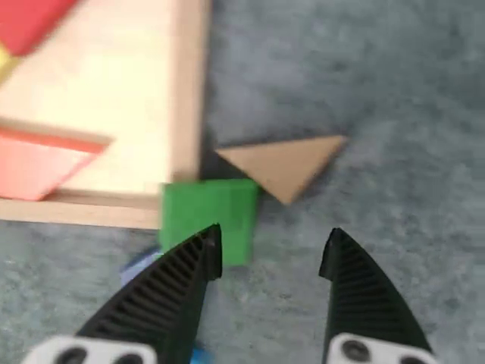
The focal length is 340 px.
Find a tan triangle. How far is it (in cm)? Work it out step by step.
Location: (283, 162)
Endpoints: (281, 141), (289, 203)
Span in pixels = √((289 - 281)² + (203 - 141)²) = 63 px
Physical span ≈ 2.7 cm
Depth = focal length · physical span / span in pixels = 340 · 2.7 / 63 = 14.6 cm
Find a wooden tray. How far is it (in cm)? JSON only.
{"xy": [189, 91], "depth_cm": 12.7}
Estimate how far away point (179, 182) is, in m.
0.137
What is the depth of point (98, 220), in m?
0.145
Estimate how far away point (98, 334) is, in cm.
7.9
